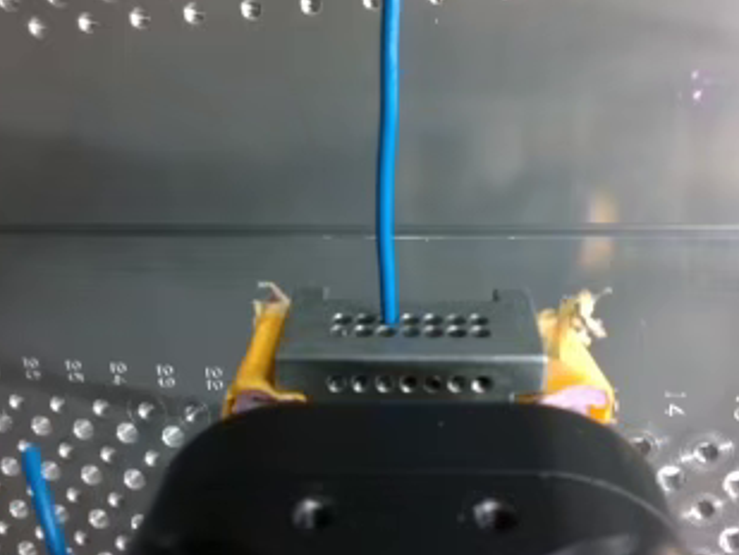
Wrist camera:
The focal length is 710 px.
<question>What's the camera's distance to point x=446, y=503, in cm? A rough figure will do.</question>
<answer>7 cm</answer>
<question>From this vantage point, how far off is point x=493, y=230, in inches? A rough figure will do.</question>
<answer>9 in</answer>
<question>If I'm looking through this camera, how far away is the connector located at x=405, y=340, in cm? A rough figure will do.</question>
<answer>12 cm</answer>
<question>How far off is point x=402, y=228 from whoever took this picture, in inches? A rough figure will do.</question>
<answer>9 in</answer>
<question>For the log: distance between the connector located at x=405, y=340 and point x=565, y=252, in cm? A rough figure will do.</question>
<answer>12 cm</answer>
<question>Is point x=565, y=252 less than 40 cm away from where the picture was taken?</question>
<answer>Yes</answer>
